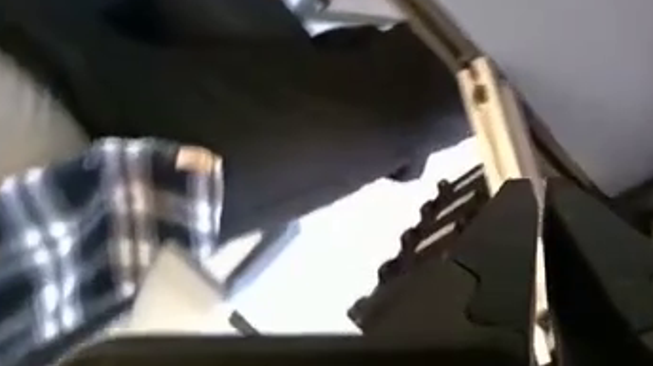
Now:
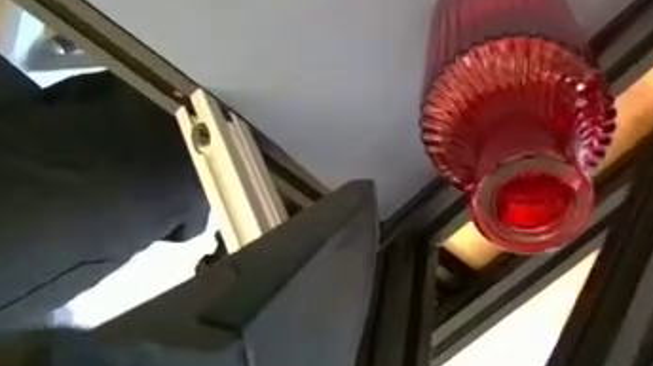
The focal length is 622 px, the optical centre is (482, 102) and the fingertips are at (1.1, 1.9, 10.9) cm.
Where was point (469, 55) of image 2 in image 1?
out of view
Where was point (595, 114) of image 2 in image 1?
out of view
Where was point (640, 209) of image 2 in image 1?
out of view
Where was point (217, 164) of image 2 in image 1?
[491, 120]
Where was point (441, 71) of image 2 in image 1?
out of view
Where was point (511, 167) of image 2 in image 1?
out of view
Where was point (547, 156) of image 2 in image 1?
out of view
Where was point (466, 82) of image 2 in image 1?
out of view
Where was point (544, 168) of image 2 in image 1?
out of view
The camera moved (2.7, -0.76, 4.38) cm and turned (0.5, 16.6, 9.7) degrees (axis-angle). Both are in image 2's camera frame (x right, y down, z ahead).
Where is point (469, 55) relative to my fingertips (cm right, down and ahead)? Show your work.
Same point in image 1: out of view, so can't triangulate
Depth by eye ≈ 17.7 cm
Right of the camera = (x - centre x) · depth / focal length = (469 - 482) · 17.7 / 622 = -0.4 cm
Down from the camera = (y - centre y) · depth / focal length = (55 - 102) · 17.7 / 622 = -1.3 cm
From the fingertips = (right, down, depth) - fingertips = (-0.4, -1.3, 17.7) - (1.1, 1.9, 10.9) = (-1.5, -3.2, 6.8) cm
Would the fingertips close on that exact spot? no
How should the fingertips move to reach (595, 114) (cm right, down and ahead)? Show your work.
Same point in image 1: out of view, so can't triangulate
Depth by eye ≈ 18.0 cm
Right of the camera = (x - centre x) · depth / focal length = (595 - 482) · 18.0 / 622 = 3.3 cm
Down from the camera = (y - centre y) · depth / focal length = (114 - 102) · 18.0 / 622 = 0.3 cm
From the fingertips = (right, down, depth) - fingertips = (3.3, 0.3, 18.0) - (1.1, 1.9, 10.9) = (2.2, -1.6, 7.1) cm
Would the fingertips close on that exact spot? no
